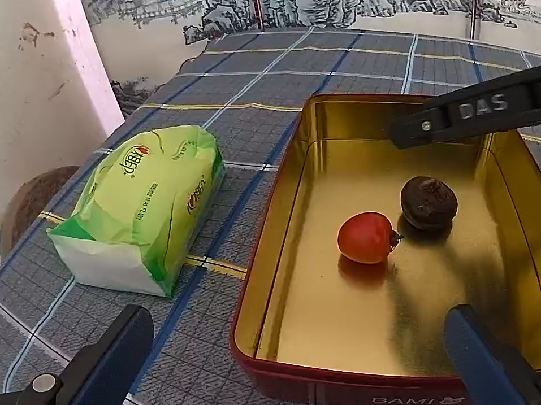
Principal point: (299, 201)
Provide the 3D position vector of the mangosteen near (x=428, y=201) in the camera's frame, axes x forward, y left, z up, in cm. (22.1, -8.6, 0.4)
